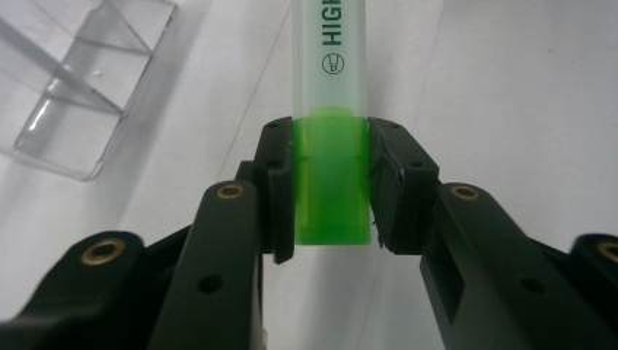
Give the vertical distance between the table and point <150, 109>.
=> 0.0 cm
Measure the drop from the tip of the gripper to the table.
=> 5.8 cm
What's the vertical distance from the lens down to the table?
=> 16.0 cm
